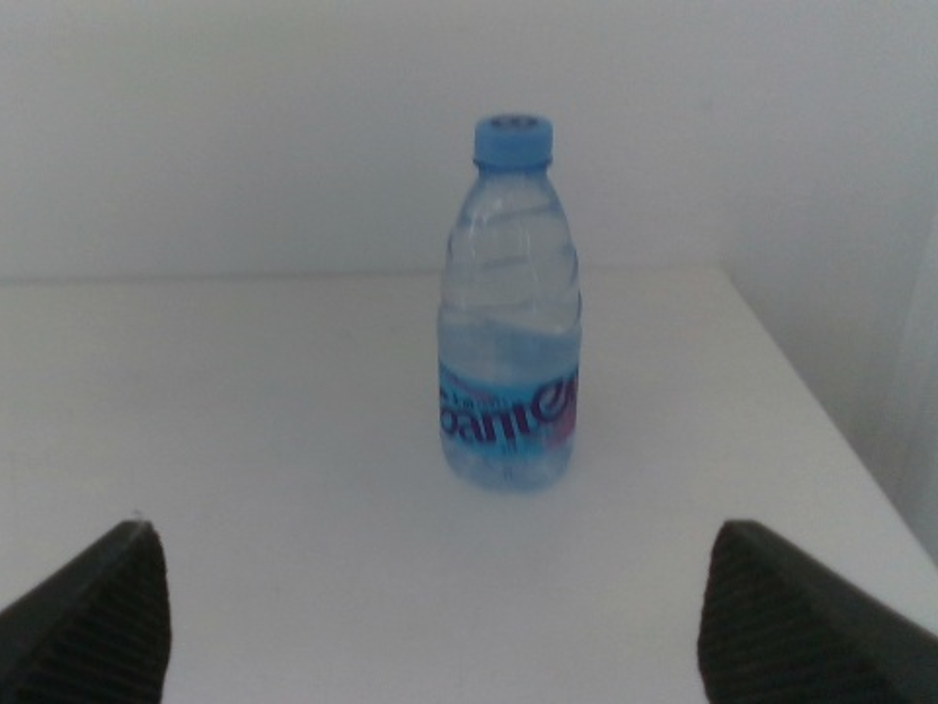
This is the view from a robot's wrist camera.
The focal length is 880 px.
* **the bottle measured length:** 16.7 cm.
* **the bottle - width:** 6.1 cm.
